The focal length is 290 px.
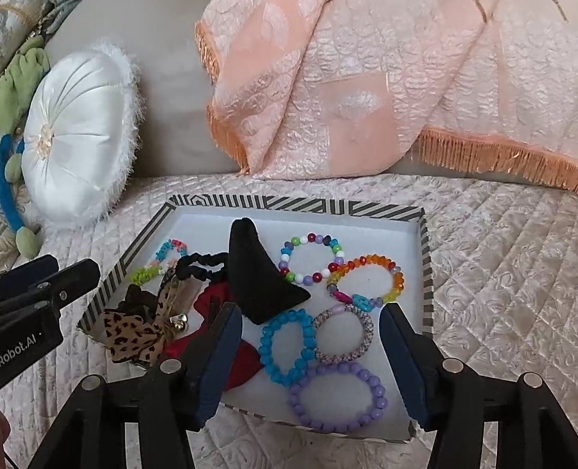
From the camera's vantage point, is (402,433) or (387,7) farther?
(387,7)

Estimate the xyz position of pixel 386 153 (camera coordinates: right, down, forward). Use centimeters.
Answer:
(12.9, -10.9, 35.9)

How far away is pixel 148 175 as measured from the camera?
57.6 centimetres

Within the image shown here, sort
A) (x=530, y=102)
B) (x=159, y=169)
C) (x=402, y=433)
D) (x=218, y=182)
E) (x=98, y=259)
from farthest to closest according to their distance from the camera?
(x=159, y=169) → (x=218, y=182) → (x=98, y=259) → (x=530, y=102) → (x=402, y=433)

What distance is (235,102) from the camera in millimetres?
373

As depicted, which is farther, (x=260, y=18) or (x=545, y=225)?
(x=260, y=18)

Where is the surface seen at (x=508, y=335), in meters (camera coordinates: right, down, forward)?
(0.194, 0.091, 0.190)

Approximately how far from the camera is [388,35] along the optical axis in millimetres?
286

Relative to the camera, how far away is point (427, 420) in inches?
2.36

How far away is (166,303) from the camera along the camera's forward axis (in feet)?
0.864

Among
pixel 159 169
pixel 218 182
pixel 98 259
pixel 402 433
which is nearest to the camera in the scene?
pixel 402 433

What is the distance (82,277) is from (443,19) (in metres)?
0.440

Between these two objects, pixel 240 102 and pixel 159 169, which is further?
pixel 159 169

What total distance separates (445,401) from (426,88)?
0.338 metres

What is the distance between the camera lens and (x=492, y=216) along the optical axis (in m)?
0.297

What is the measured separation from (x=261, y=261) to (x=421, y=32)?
333 mm

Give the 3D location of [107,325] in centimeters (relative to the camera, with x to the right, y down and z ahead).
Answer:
(-14.8, 7.2, 19.1)

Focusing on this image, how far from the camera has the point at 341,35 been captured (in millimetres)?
311

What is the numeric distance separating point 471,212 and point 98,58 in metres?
0.669

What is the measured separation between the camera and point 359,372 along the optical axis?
0.199 m

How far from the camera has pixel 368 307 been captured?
0.776 feet

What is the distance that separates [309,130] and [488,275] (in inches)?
11.84

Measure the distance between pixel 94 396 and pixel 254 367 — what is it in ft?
0.566
